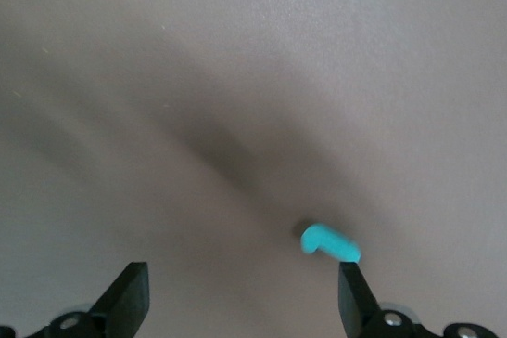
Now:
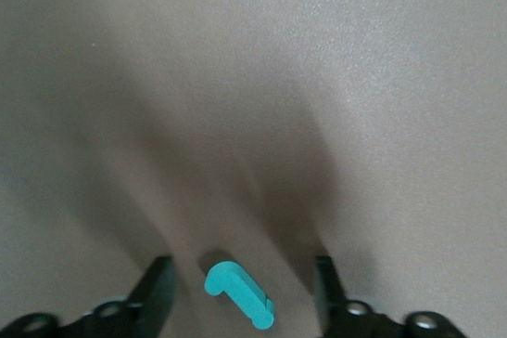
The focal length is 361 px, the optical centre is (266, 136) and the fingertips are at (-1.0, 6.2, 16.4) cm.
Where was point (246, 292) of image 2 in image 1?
[335, 243]
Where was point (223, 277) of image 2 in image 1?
[315, 236]
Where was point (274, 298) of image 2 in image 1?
[356, 238]
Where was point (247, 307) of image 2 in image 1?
[339, 252]
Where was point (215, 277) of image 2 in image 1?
[310, 238]
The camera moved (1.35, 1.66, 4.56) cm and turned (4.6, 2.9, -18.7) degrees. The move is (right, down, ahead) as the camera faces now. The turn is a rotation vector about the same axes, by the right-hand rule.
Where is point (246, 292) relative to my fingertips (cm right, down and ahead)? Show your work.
Same point in image 1: (335, 243)
Lens distortion: small
Without the rotation = (335, 243) rotated by (-4.6, -2.9, 18.7) degrees = (275, 288)
Parallax in x = 275 - 246 = 29 px
Pixels from centre = 275 - 266 = 9 px
Depth = (focal length * move right - pixels from centre * move ahead) / parallax = (361 * 1.35 - 9 * 4.56) / 29 = (487.35 - 41.04) / 29 = 446.31 / 29 = 15.4 cm
Right of the camera = (x - centre x) * depth / focal length = (246 - 266) * 15.4 / 361 = -0.9 cm
Down from the camera = (y - centre y) * depth / focal length = (292 - 136) * 15.4 / 361 = 6.7 cm
Offset = (right, down, depth) - fingertips = (-0.9, 6.7, 15.4) - (-1.0, 6.2, 16.4) = (0.1, 0.5, -1.0) cm
Is that point where the fingertips would close? yes
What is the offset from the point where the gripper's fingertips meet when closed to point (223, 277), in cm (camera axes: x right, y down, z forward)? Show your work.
Same point in image 1: (315, 236)
Lens distortion: small
Without the rotation = (315, 236) rotated by (-4.6, -2.9, 18.7) degrees = (258, 275)
Parallax in x = 258 - 223 = 35 px
Pixels from centre = 258 - 266 = -8 px
Depth = (focal length * move right - pixels from centre * move ahead) / parallax = (361 * 1.35 - (-8) * 4.56) / 35 = (487.35 - (-36.48)) / 35 = 523.83 / 35 = 15.0 cm
Right of the camera = (x - centre x) * depth / focal length = (223 - 266) * 15.0 / 361 = -1.8 cm
Down from the camera = (y - centre y) * depth / focal length = (277 - 136) * 15.0 / 361 = 5.9 cm
Offset = (right, down, depth) - fingertips = (-1.8, 5.9, 15.0) - (-1.0, 6.2, 16.4) = (-0.8, -0.3, -1.4) cm
Is that point where the fingertips would close? yes
